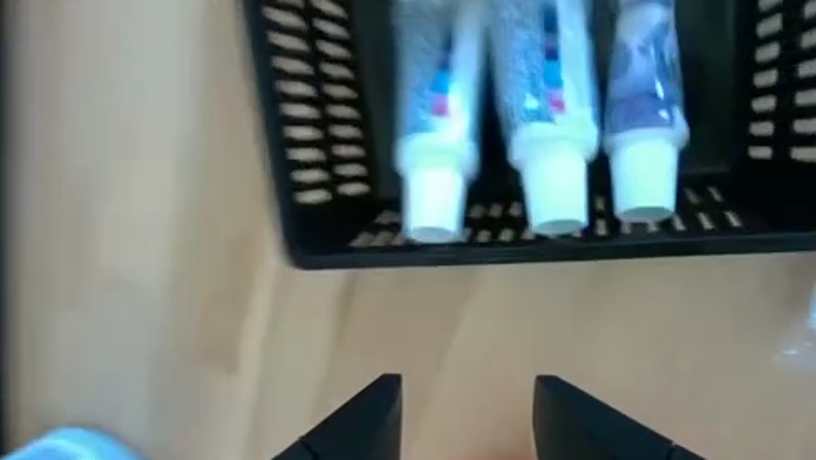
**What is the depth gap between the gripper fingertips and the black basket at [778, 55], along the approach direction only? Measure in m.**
about 0.063 metres

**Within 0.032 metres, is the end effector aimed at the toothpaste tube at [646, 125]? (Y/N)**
N

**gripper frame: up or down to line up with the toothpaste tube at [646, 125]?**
up

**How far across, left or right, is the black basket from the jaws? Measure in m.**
right 0.088 metres

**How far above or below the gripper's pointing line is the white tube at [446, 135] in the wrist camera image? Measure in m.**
up 0.048 metres

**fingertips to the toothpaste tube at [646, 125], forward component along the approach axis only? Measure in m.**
about 0.050 metres

